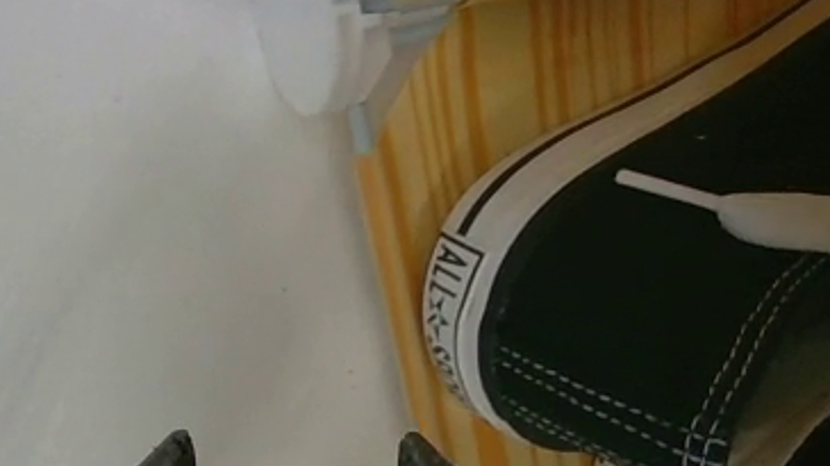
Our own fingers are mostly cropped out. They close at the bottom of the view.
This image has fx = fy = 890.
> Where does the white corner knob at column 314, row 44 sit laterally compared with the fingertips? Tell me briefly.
Looks like 0.5 centimeters to the right.
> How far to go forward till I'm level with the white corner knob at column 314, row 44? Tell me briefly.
8.3 centimeters or so.
